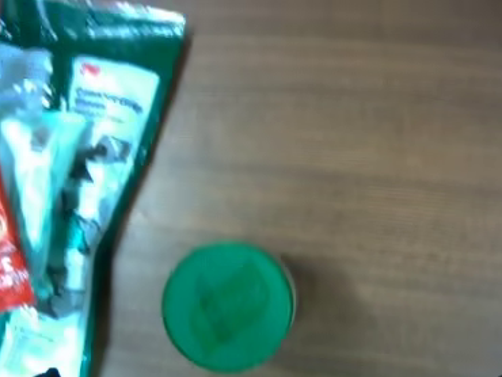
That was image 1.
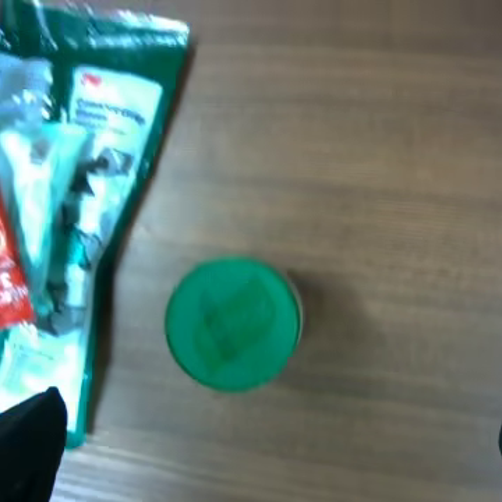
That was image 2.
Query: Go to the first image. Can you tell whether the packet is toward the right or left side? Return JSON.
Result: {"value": "left"}
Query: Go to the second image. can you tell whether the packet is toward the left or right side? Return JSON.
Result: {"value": "left"}
